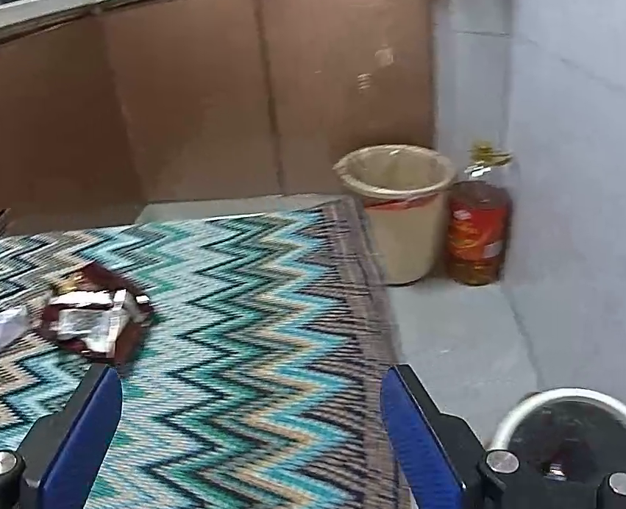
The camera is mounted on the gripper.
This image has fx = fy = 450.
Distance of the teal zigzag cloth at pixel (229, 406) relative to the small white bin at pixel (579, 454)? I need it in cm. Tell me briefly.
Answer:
Roughly 52.4 centimeters.
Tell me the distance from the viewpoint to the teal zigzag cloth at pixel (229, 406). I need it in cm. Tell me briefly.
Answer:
Somewhere near 30.4 centimeters.
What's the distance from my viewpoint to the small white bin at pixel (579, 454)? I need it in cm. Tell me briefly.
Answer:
Maybe 51.9 centimeters.
